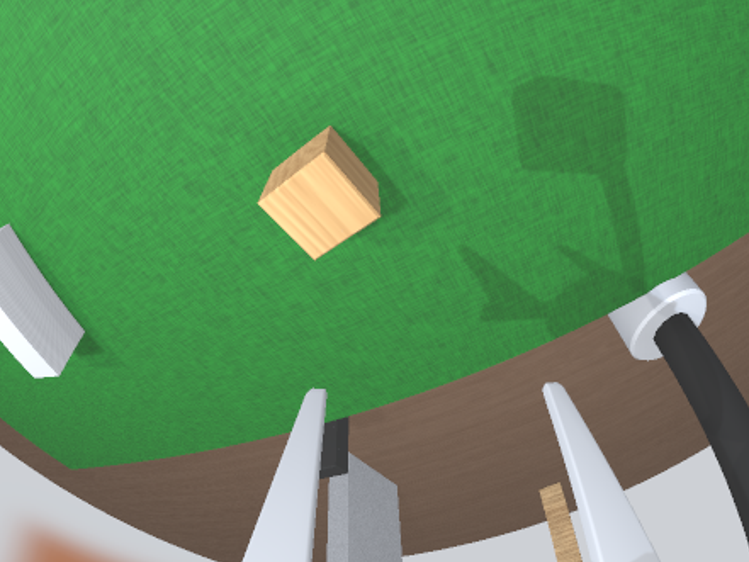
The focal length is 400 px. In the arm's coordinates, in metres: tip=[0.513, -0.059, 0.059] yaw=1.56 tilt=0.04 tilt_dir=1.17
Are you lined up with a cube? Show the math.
Cube: at (321, 194)
Going straight down, the gripper lands at: (395, 162)
Offset right in the picture ≈ -0.038 m
Offset up in the picture ≈ 0.001 m
Picture right, in the arm's axes = (cos(yaw), sin(yaw)) = (cos(1.56), sin(1.56)) = (0.011, 1.000)
Picture up, in the arm's axes = (-sin(yaw), cos(yaw)) = (-1.000, 0.011)
Move = offset right × picture right + offset up × picture up = -0.038 × (0.011, 1.000) + 0.001 × (-1.000, 0.011) = (-0.001, -0.038) m
Goal = tip + move = (0.513, -0.059) + (-0.001, -0.038) = (0.512, -0.097) m
Distance to move = √((-0.001)² + (-0.038)²) = 0.038 m
Lined up (within 0.02 m)? 0.038 ≥ 0.02, so no
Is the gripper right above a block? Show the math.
Block: at (19, 303)
Going straight down, the gripper lands at: (395, 162)
Offset right in the picture ≈ -0.292 m
Offset up in the picture ≈ -0.087 m
Picture right, in the arm's axes = (cos(yaw), sin(yaw)) = (cos(1.56), sin(1.56)) = (0.011, 1.000)
Picture up, in the arm's axes = (-sin(yaw), cos(yaw)) = (-1.000, 0.011)
Move = offset right × picture right + offset up × picture up = -0.292 × (0.011, 1.000) + (-0.087) × (-1.000, 0.011) = (0.084, -0.293) m
Goal = tip + move = (0.513, -0.059) + (0.084, -0.293) = (0.597, -0.352) m
Distance to move = √(0.084² + (-0.293)²) = 0.305 m
Lined up (within 0.02 m)? 0.305 ≥ 0.02, so no
